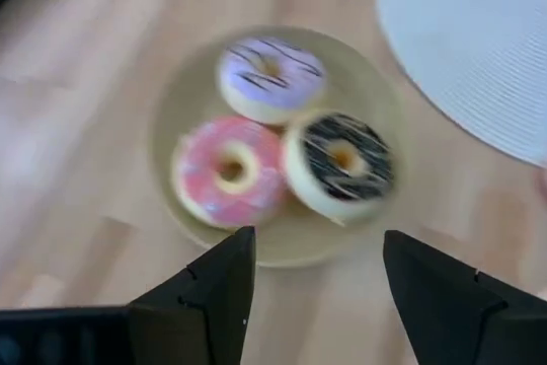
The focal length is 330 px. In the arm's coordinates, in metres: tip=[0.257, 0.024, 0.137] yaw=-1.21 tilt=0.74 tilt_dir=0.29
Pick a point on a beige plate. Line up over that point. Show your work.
Beige plate: pixel (373, 71)
Going straight down, the gripper lands at: (297, 285)
Gap right in the image: about 0.060 m
Gap up in the image: about 0.164 m
Image right, in the arm's axes = (cos(yaw), sin(yaw)) = (cos(-1.21), sin(-1.21)) = (0.353, -0.936)
Image up, in the arm's axes = (-sin(yaw), cos(yaw)) = (0.936, 0.353)
Move = gap right * image right + gap up * image up = 0.060 * (0.353, -0.936) + 0.164 * (0.936, 0.353) = (0.175, 0.002) m
Target = tip + move = (0.257, 0.024) + (0.175, 0.002) = (0.432, 0.026) m
Distance to move = sqrt(0.175^2 + 0.002^2) = 0.175 m
Lined up to begin with (within 0.02 m)? 0.175 >= 0.02, so no
